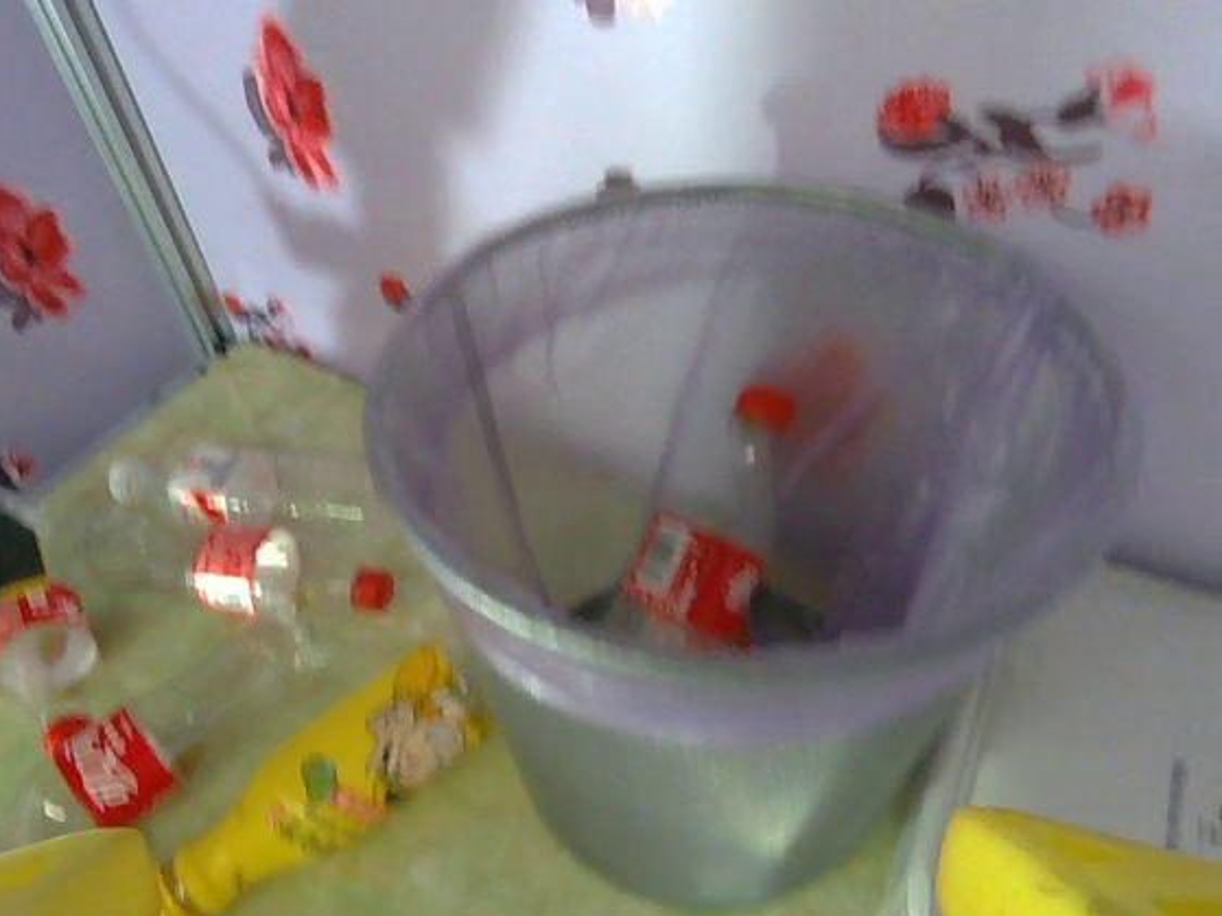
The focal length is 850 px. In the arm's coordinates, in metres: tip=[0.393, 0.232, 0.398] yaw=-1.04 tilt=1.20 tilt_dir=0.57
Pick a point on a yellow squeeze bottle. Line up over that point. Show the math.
Yellow squeeze bottle: pixel (383, 742)
Spot straight below the gripper: below the image
Gap right in the image: about -0.112 m
Gap up in the image: about 0.193 m
Image right, in the arm's axes = (cos(yaw), sin(yaw)) = (cos(-1.04), sin(-1.04)) = (0.506, -0.862)
Image up, in the arm's axes = (-sin(yaw), cos(yaw)) = (0.862, 0.506)
Move = gap right * image right + gap up * image up = -0.112 * (0.506, -0.862) + 0.193 * (0.862, 0.506) = (0.110, 0.194) m
Goal = tip + move = (0.393, 0.232) + (0.110, 0.194) = (0.503, 0.426) m
Distance to move = sqrt(0.110^2 + 0.194^2) = 0.223 m
Lined up before moving (within 0.02 m)? 0.223 >= 0.02, so no
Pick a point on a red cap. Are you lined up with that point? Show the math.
Red cap: pixel (764, 405)
Spot straight below the gripper: below the image
Gap right in the image: about 0.102 m
Gap up in the image: about 0.312 m
Image right, in the arm's axes = (cos(yaw), sin(yaw)) = (cos(-1.04), sin(-1.04)) = (0.506, -0.862)
Image up, in the arm's axes = (-sin(yaw), cos(yaw)) = (0.862, 0.506)
Move = gap right * image right + gap up * image up = 0.102 * (0.506, -0.862) + 0.312 * (0.862, 0.506) = (0.321, 0.070) m
Goal = tip + move = (0.393, 0.232) + (0.321, 0.070) = (0.714, 0.302) m
Distance to move = sqrt(0.321^2 + 0.070^2) = 0.329 m
Lined up (within 0.02 m)? 0.329 >= 0.02, so no
